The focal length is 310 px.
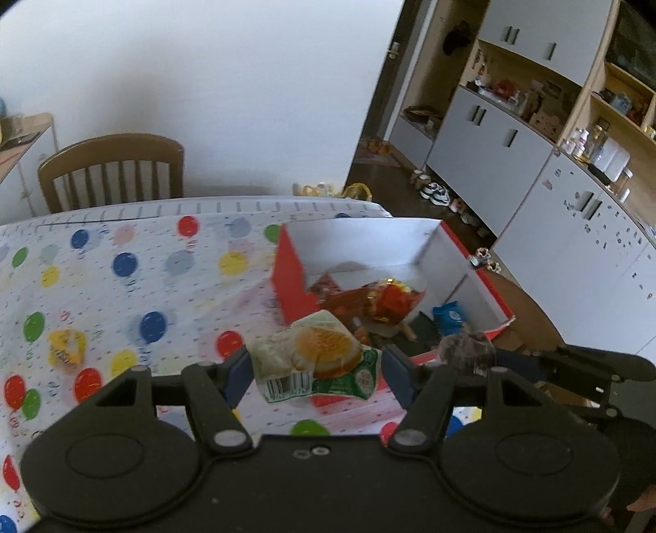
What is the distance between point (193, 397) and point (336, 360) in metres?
0.07

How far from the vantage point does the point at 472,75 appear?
1.81 m

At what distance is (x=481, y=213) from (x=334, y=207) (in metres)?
1.80

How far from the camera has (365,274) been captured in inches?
19.64

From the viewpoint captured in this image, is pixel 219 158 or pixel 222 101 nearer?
pixel 222 101

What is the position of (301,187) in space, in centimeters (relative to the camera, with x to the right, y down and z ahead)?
(-9.6, -41.9, 136.0)

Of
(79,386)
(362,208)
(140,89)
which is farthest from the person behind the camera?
(140,89)

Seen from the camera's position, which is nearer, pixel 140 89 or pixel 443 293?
pixel 443 293

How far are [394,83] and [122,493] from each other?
10.556ft

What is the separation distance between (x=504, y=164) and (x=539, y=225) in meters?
0.49

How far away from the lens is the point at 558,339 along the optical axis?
47.5 centimetres

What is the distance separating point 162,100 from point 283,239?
2.958 ft

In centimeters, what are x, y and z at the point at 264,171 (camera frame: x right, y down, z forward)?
(-24.7, -45.6, 122.9)

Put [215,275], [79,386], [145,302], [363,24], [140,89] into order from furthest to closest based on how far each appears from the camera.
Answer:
[363,24]
[140,89]
[215,275]
[145,302]
[79,386]

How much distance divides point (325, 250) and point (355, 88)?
37.48 inches

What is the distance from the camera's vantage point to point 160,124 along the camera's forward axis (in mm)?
901

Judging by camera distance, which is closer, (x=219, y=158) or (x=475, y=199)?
(x=219, y=158)

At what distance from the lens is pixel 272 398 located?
0.14 metres

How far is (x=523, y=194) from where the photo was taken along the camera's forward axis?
5.272 feet

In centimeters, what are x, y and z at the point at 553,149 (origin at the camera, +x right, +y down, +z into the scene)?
(139.4, -78.2, 132.7)

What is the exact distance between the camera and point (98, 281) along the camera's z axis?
14.44 inches

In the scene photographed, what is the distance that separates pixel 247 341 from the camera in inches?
14.68

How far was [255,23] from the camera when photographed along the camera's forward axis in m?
0.73
